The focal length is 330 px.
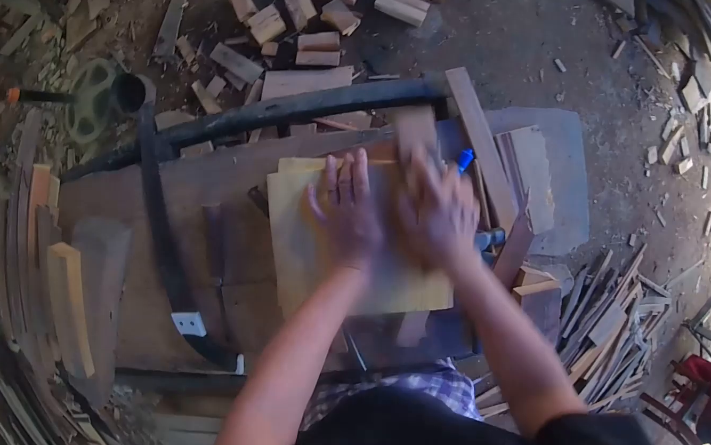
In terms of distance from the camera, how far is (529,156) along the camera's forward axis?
1.609 feet

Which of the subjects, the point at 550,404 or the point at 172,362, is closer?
the point at 550,404

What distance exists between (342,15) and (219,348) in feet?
3.588

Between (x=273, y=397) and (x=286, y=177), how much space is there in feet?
0.909

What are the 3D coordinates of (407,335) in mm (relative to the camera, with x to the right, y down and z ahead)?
(85, 192, 529)

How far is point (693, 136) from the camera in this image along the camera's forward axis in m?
1.129

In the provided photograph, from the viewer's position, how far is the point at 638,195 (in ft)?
3.968

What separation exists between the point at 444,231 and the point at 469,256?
0.044 meters

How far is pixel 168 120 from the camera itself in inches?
40.71

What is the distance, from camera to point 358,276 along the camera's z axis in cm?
39.8

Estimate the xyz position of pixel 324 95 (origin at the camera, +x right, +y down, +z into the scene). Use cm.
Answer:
(-5.3, -20.0, 49.3)

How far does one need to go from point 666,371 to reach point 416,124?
8.847 feet

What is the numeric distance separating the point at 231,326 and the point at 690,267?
2.497 m

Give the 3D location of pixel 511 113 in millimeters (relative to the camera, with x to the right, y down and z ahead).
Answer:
(266, -194, 507)

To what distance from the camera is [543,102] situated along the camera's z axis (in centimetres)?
113.7

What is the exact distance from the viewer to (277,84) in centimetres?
105.2

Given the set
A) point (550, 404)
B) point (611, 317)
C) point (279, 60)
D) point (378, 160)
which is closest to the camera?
point (550, 404)

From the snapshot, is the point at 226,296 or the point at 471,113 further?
the point at 226,296

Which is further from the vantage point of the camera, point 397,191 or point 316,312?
point 397,191

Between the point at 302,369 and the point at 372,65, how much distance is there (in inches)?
42.43

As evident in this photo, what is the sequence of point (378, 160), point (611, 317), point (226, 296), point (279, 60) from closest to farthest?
point (378, 160), point (226, 296), point (279, 60), point (611, 317)

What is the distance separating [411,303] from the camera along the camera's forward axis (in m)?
0.445

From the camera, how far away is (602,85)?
1124mm
